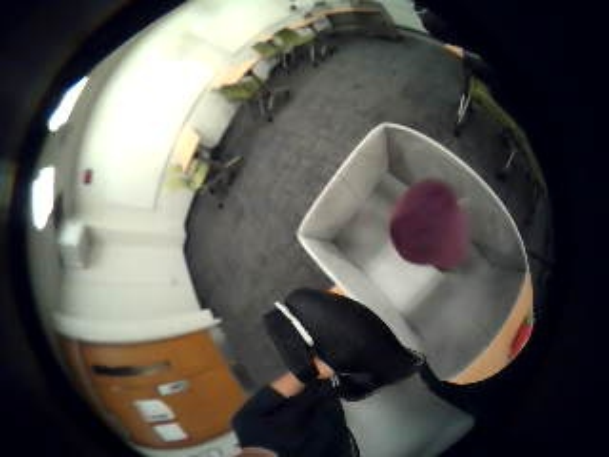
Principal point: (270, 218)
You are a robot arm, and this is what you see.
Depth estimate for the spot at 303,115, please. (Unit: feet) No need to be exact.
4 feet

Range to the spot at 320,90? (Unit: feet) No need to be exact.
4 feet

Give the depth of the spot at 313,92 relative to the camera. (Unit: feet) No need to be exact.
4 feet

